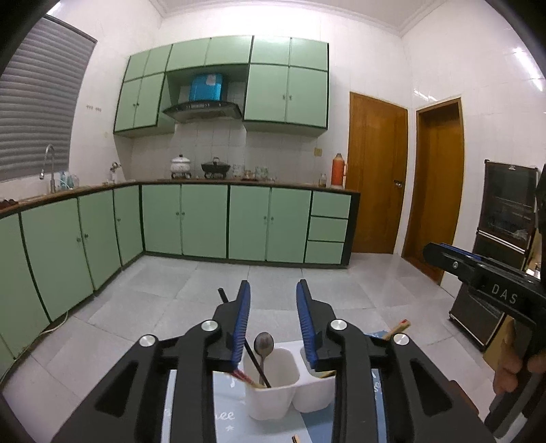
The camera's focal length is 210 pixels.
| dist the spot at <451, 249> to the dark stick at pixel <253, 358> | 26.8 cm. |
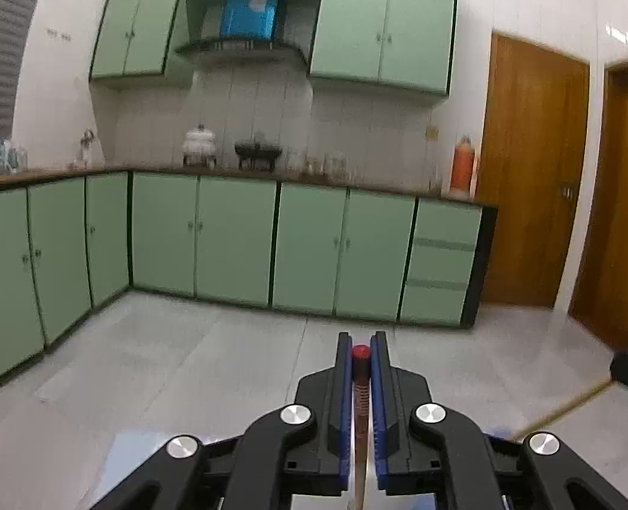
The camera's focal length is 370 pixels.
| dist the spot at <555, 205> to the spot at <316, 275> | 185.8 cm. |
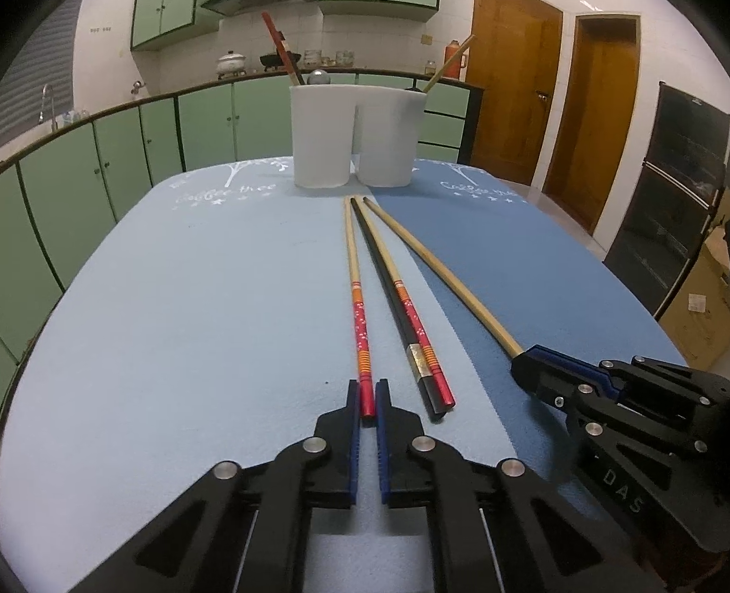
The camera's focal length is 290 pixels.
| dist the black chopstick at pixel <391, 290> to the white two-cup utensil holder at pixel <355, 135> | 21.2 cm. |
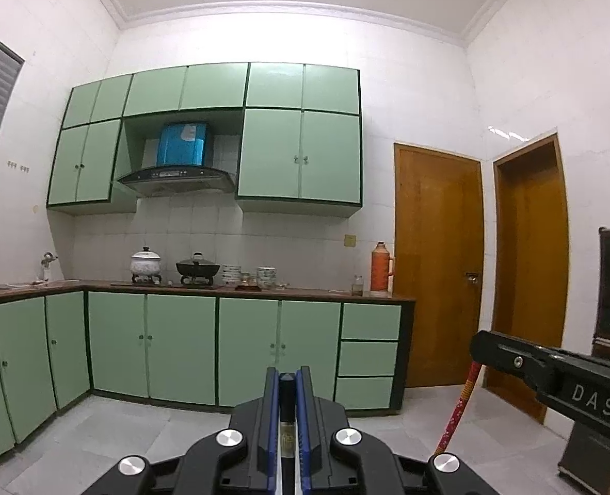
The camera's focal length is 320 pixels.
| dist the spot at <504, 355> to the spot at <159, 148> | 239.0 cm. |
